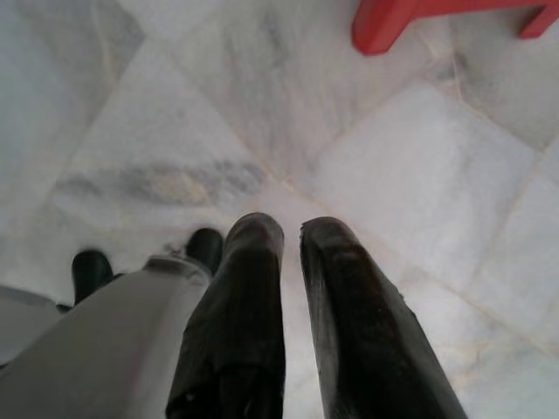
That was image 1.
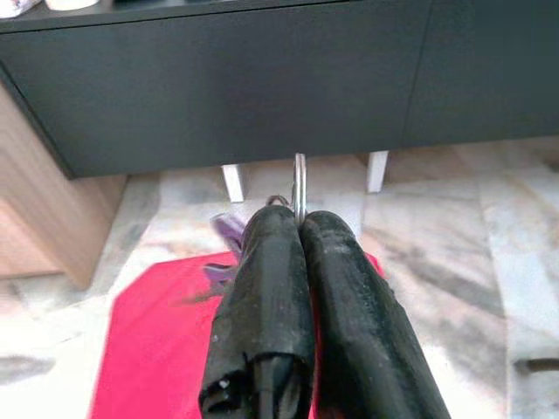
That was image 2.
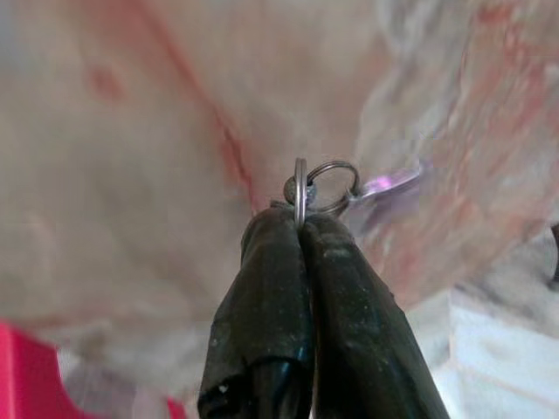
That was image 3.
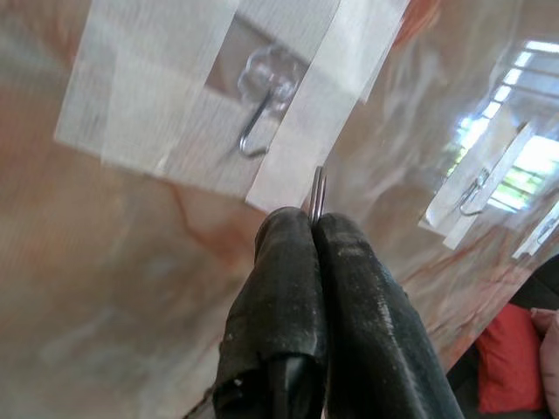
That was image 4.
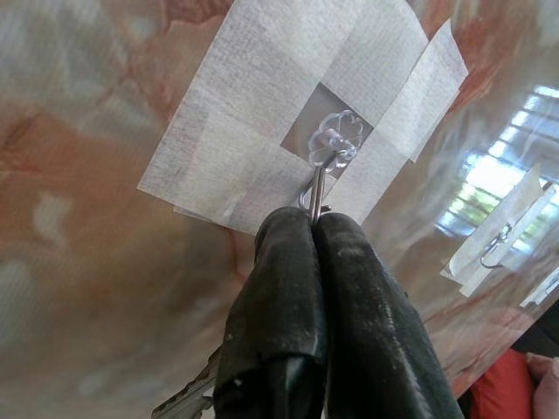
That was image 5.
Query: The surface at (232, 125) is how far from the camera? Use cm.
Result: 10.3
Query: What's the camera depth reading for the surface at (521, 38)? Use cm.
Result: 14.4
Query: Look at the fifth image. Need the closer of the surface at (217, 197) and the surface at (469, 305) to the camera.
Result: surface at (217, 197)
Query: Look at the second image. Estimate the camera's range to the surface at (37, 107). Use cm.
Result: 68.2
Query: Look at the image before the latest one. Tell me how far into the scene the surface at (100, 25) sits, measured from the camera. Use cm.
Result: 8.8
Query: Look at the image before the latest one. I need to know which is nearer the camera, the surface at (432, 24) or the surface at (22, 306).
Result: surface at (22, 306)
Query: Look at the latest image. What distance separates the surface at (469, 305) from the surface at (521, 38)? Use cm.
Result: 25.0
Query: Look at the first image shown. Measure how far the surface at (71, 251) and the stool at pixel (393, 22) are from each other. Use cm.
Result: 67.5
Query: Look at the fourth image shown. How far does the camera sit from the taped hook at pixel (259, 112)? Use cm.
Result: 12.6
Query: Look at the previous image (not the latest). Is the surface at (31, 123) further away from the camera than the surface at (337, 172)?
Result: Nope.
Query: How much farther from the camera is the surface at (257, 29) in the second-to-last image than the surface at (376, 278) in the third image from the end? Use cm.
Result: 4.3
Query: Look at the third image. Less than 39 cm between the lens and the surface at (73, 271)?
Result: Yep.
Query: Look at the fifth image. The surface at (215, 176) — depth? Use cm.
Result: 10.9
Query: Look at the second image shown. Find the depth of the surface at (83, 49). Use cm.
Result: 60.8
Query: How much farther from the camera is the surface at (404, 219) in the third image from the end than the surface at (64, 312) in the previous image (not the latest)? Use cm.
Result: 14.4
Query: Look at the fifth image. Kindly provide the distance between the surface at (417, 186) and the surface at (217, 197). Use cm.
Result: 10.1
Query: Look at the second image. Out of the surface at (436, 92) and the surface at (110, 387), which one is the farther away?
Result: surface at (436, 92)
